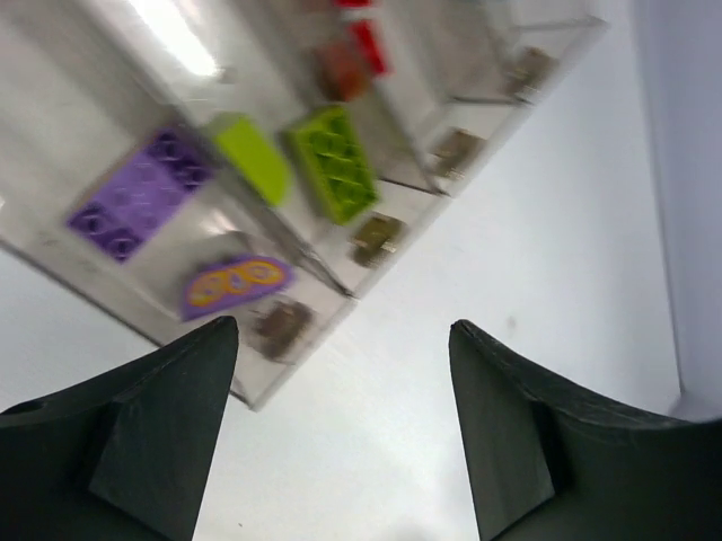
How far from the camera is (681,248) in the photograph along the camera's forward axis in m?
0.61

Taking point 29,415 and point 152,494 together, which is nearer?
point 29,415

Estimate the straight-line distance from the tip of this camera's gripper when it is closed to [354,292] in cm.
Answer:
8.8

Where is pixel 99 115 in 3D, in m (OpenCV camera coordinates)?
(-0.118, -0.075, 0.201)

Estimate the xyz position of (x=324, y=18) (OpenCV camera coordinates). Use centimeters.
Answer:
(-1.6, -12.6, 21.2)

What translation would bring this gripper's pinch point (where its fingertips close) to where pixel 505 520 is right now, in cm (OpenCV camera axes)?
(3.7, 3.4, -5.8)

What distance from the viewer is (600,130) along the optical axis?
418 millimetres

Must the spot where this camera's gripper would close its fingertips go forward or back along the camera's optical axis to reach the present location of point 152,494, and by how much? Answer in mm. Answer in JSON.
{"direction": "back", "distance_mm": 60}

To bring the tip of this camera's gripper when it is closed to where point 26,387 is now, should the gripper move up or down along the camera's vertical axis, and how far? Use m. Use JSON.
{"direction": "down", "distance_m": 0.039}

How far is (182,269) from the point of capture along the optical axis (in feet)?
0.81

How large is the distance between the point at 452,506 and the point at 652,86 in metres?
0.50

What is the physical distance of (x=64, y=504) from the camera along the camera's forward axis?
6.5 cm

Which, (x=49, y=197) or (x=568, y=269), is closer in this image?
(x=49, y=197)

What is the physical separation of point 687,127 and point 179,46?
52.0 cm

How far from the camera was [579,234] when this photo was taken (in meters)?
0.46

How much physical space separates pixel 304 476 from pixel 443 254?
0.696 ft

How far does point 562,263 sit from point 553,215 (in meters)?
0.06

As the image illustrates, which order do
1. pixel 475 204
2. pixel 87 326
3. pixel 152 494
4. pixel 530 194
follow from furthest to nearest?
pixel 530 194, pixel 475 204, pixel 87 326, pixel 152 494

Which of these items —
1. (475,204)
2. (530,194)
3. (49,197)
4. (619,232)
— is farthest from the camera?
(619,232)

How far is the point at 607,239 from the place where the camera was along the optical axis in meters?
0.49

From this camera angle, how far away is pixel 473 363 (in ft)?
0.38

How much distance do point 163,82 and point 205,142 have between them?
0.03m

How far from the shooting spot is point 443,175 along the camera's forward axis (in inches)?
10.47

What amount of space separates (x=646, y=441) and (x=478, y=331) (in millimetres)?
81

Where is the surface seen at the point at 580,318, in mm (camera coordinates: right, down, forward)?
(266, 49, 520)

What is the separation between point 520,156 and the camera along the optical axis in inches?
14.49

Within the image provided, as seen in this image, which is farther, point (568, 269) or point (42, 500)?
point (568, 269)
